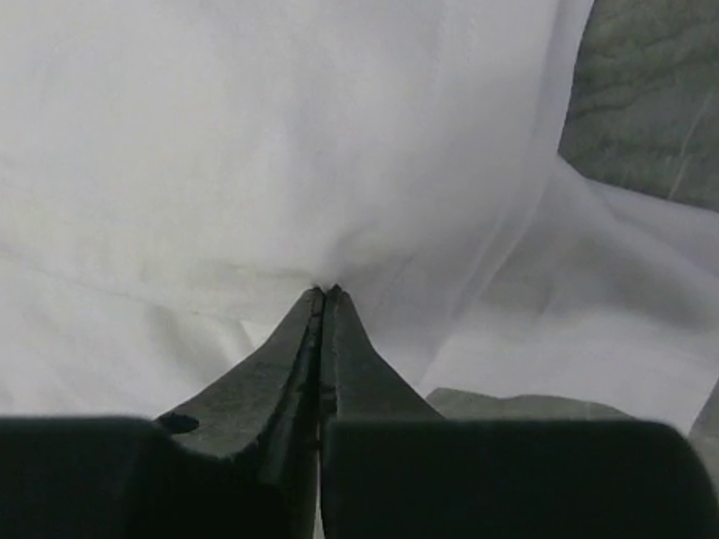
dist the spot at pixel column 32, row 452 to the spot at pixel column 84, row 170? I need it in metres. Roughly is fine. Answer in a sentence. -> I get 0.13 meters.
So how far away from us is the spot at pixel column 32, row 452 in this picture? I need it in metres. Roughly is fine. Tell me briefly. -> About 0.03 meters from the camera.
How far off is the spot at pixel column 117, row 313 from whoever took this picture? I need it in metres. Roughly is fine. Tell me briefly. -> Around 0.18 meters.
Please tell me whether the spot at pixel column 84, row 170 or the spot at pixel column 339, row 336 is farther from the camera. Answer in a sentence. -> The spot at pixel column 84, row 170 is deeper.
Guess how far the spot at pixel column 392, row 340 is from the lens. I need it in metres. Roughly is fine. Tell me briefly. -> Somewhere near 0.17 meters.
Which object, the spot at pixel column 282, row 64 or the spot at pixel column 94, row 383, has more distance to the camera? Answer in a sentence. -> That's the spot at pixel column 94, row 383.
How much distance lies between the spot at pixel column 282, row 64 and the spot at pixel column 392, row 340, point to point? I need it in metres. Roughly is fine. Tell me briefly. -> Around 0.07 meters.
